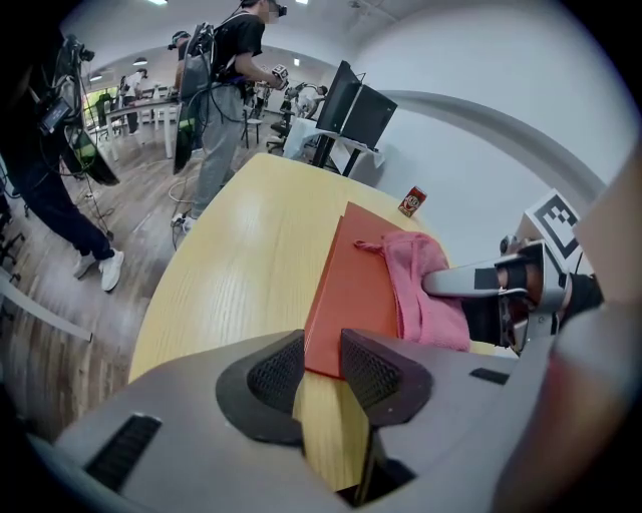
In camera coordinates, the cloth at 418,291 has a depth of 14.7 cm.
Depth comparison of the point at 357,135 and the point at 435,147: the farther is the point at 357,135.
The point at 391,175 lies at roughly 134.8 cm from the camera.
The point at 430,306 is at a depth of 13.1 cm.
